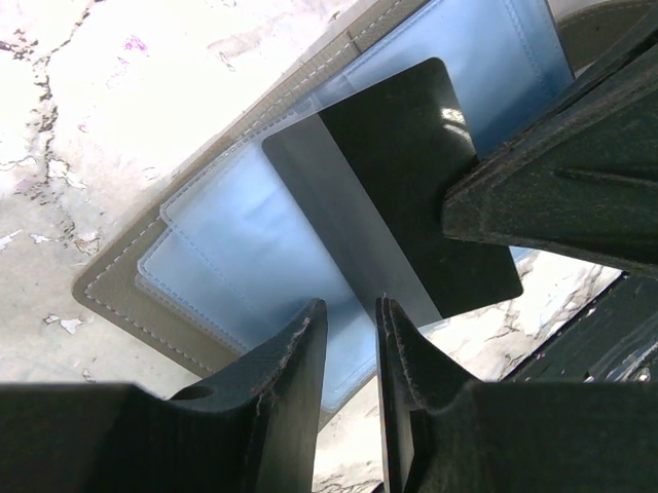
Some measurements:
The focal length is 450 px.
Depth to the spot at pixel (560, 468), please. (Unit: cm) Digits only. 2.8
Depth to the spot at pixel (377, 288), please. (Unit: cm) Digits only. 15.2
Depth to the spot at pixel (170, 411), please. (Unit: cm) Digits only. 4.2
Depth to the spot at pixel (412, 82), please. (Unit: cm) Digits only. 11.7
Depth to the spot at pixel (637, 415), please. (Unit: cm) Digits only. 3.0
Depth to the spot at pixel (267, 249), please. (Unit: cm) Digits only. 13.9
